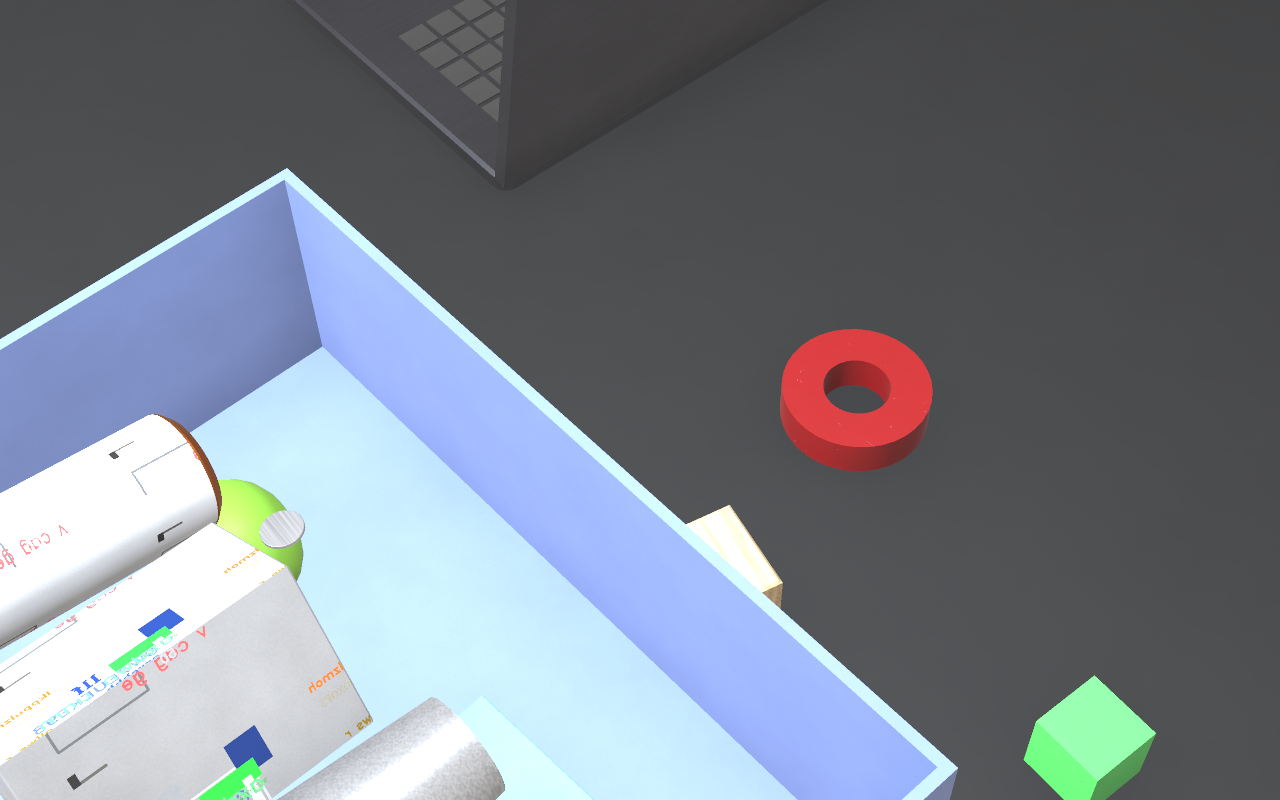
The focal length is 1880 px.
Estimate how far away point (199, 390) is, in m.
0.883
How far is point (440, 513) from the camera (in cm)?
86.7
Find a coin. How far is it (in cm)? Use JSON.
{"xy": [282, 529], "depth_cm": 79.1}
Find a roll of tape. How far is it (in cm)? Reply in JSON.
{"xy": [854, 431], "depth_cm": 87.3}
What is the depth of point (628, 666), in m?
0.817
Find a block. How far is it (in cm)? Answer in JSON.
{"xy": [1089, 744], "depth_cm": 75.7}
